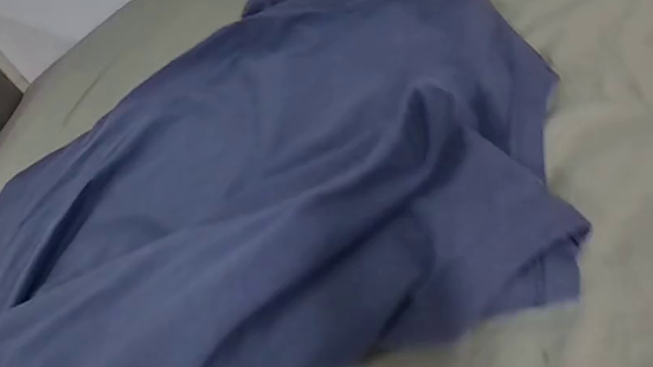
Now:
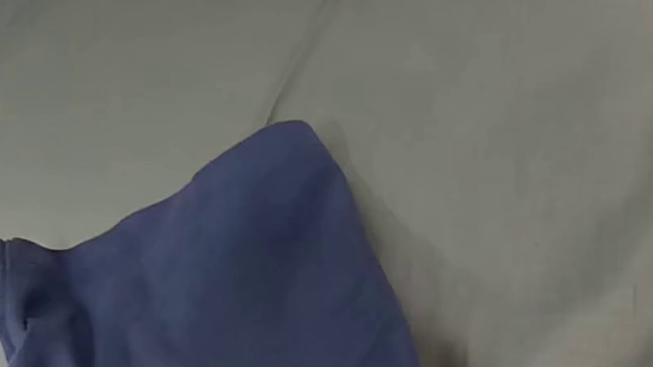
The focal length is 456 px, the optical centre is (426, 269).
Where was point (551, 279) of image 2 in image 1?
out of view
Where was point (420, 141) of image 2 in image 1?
out of view
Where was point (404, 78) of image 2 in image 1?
out of view
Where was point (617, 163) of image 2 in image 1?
out of view
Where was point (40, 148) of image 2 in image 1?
hidden
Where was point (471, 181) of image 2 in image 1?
out of view
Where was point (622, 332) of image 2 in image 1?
[562, 5]
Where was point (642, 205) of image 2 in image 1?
out of view
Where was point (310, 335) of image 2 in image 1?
[424, 28]
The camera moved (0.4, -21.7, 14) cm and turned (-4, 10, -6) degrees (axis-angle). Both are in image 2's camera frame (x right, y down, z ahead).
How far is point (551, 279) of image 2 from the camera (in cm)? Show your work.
Same point in image 1: out of view, so can't triangulate
Depth by eye ~ 14.8 cm
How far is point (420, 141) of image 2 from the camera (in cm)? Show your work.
Same point in image 1: out of view, so can't triangulate
Depth by eye ~ 17.9 cm
